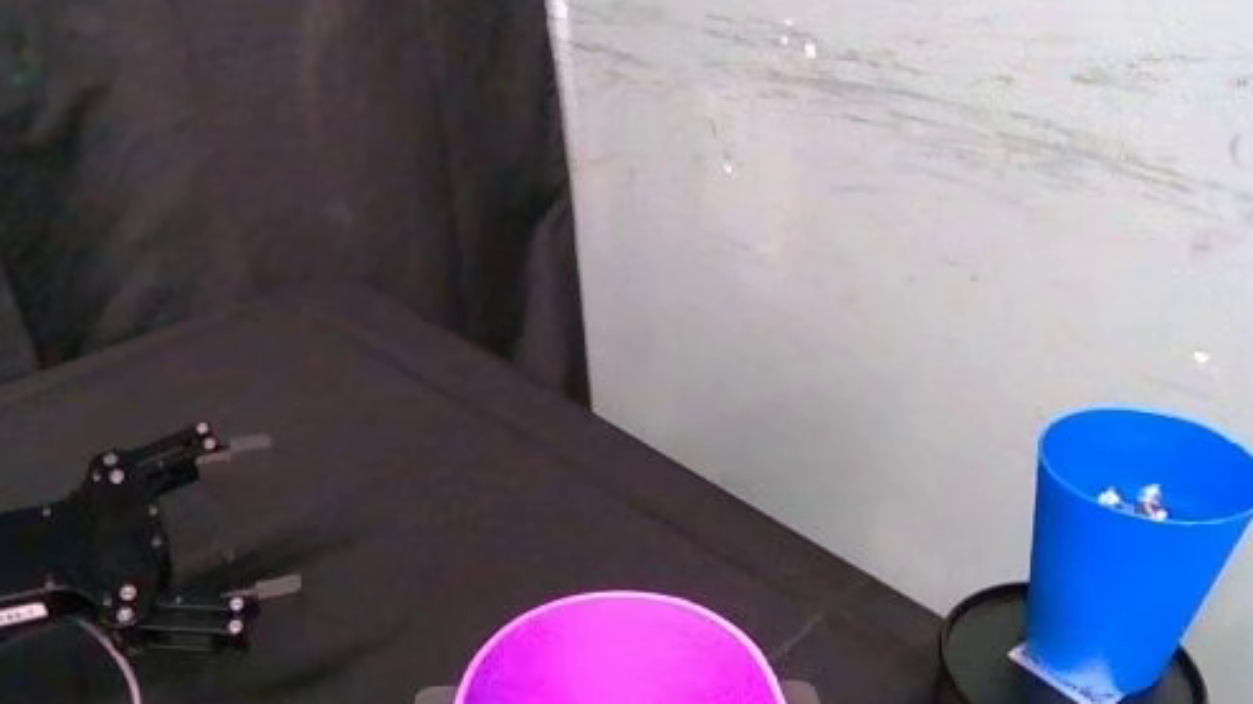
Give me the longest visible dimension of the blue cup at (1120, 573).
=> 9.2 cm
